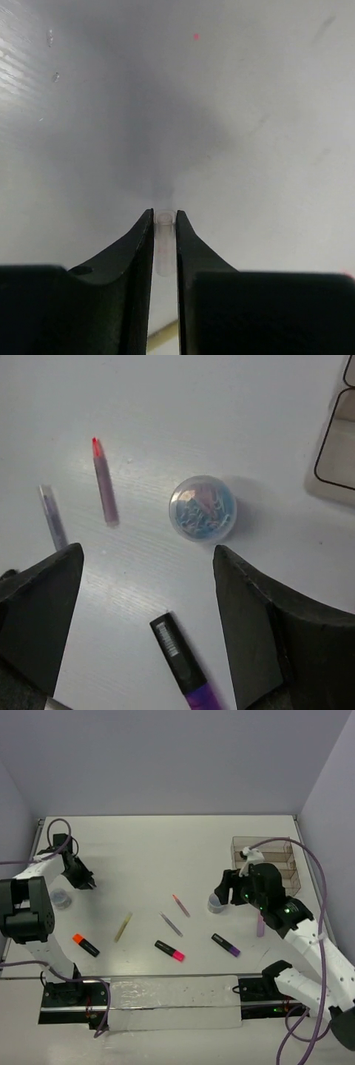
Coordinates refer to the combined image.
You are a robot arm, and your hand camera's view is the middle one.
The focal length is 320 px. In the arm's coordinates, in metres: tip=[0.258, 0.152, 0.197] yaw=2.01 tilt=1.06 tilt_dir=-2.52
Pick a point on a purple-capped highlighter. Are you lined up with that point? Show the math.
Purple-capped highlighter: at (184, 661)
Going straight down, the gripper lands at: (212, 556)
Gap right in the picture ≈ -0.025 m
Gap up in the picture ≈ -0.099 m
Picture right, in the arm's axes = (cos(yaw), sin(yaw)) = (cos(2.01), sin(2.01)) = (-0.425, 0.905)
Picture up, in the arm's axes = (-sin(yaw), cos(yaw)) = (-0.905, -0.425)
Move = gap right * picture right + gap up * picture up = -0.025 * (-0.425, 0.905) + (-0.099) * (-0.905, -0.425) = (0.100, 0.019) m
New position = tip + move = (0.258, 0.152) + (0.100, 0.019) = (0.358, 0.171) m
Distance to move = sqrt(0.100^2 + 0.019^2) = 0.102 m
Lined up (within 0.02 m)? 0.102 >= 0.02, so no
